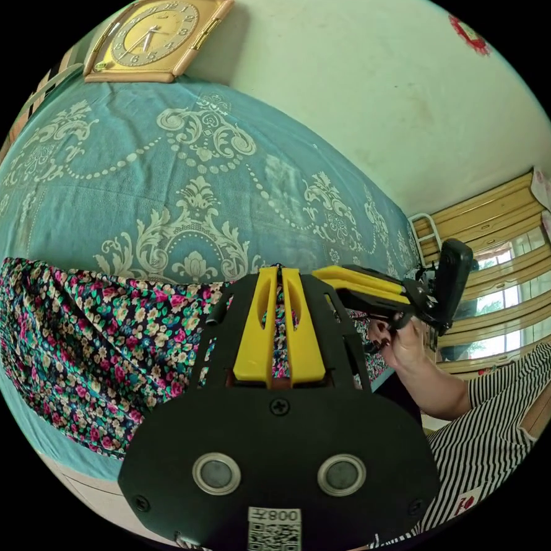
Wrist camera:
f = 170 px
Q1. Camera-to-spot at pixel [136, 212] range? In mm, please.
A1. 205 mm

Q2. What is the distance between the camera and the spot at pixel [419, 211]? In mm, please.
A2. 1094 mm

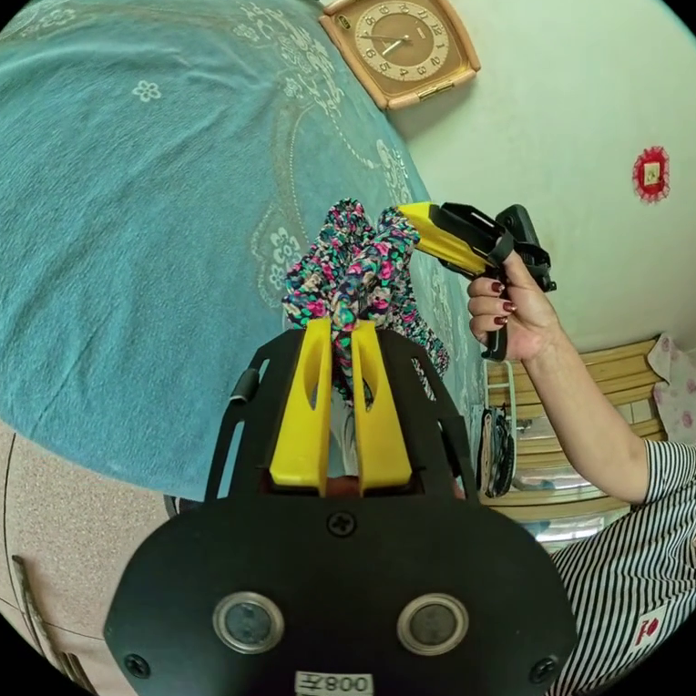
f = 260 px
Q3. Camera-to-spot at pixel [251, 542] range? In mm, please.
A3. 45 mm

Q4. What is the distance between the camera and the spot at pixel [420, 510]? In mm, please.
A4. 52 mm

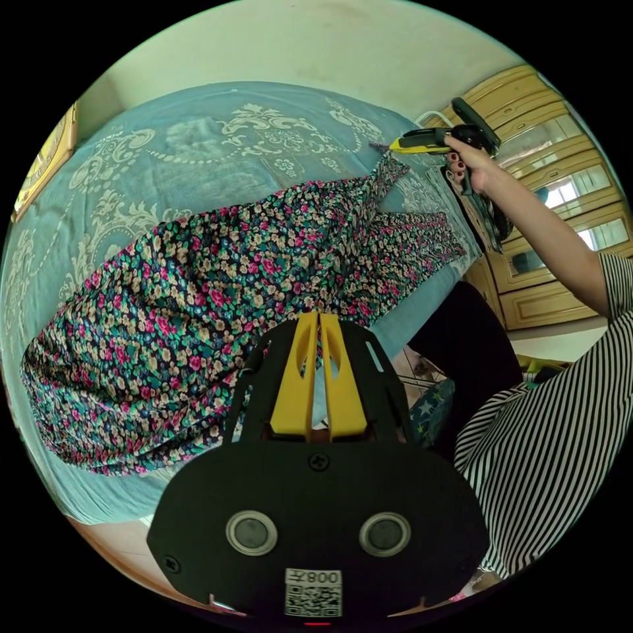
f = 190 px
Q5. Camera-to-spot at pixel [198, 440] range? In mm, please.
A5. 189 mm

Q6. What is the distance between the camera and the spot at pixel [223, 380]? In mm, please.
A6. 213 mm

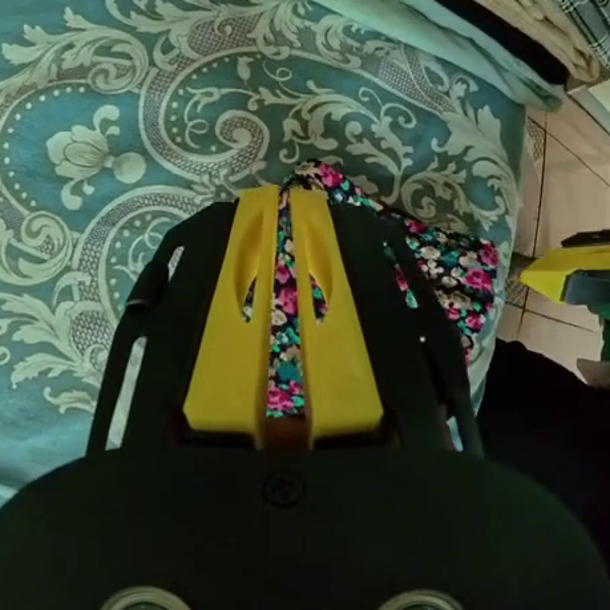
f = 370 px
Q7. Camera-to-spot at pixel [570, 193] range? In mm, please.
A7. 1268 mm

Q8. What is the distance between the camera and the spot at pixel [8, 181]? In mm, please.
A8. 178 mm

